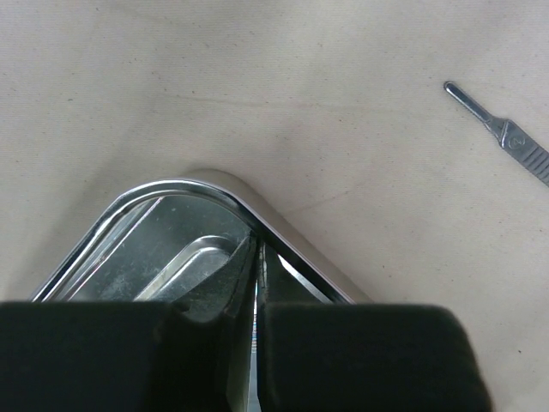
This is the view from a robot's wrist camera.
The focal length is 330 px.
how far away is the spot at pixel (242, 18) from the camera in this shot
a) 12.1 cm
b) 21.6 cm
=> a
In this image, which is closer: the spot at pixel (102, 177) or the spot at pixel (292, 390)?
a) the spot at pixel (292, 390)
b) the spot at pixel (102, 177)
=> a
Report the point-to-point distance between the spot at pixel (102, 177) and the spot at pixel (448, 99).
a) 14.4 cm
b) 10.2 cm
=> a
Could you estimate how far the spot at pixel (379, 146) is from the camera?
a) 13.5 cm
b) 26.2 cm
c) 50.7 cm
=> a
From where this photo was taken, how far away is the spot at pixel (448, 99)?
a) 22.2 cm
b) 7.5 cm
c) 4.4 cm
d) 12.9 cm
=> d
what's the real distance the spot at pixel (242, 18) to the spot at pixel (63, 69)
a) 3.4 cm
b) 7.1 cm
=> b
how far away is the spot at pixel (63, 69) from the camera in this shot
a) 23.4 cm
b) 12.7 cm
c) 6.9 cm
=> b
